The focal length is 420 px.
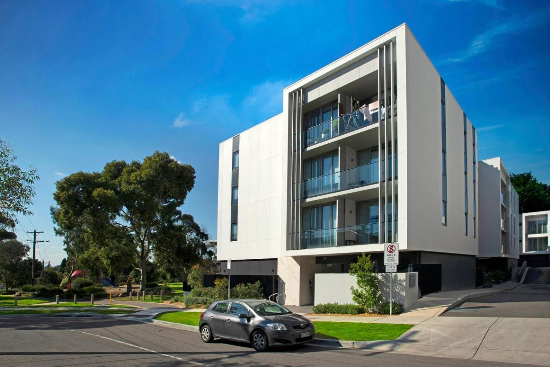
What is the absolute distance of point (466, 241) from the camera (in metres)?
29.2

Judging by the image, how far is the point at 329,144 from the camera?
24250mm

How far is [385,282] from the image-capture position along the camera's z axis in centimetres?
1869

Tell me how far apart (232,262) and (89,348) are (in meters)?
20.5

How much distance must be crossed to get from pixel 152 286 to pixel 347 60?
145ft

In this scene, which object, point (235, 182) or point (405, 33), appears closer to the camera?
point (405, 33)

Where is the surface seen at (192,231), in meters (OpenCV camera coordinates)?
(-10.31, 6.00, 52.62)

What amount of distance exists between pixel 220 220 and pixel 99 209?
39.3 ft

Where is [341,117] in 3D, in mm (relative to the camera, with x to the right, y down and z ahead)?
(3710, -3667, 23531)

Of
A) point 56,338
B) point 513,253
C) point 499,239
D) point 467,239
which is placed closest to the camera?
point 56,338

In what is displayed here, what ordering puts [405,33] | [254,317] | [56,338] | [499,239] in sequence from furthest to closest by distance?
[499,239] → [405,33] → [56,338] → [254,317]

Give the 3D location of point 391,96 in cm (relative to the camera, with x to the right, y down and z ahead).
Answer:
(589, -442, 2136)

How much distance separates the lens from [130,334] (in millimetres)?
15320

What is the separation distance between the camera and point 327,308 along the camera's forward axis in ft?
63.9

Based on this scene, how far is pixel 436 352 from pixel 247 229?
21.1 metres

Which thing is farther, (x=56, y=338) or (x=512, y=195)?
(x=512, y=195)

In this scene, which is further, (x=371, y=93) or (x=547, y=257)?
(x=547, y=257)

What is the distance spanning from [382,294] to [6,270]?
5465 cm

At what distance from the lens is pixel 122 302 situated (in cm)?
3503

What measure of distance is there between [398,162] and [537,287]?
26660mm

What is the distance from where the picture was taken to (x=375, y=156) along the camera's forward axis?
78.9ft

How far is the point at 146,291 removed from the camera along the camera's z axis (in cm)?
4641

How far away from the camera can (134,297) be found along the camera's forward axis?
40031mm
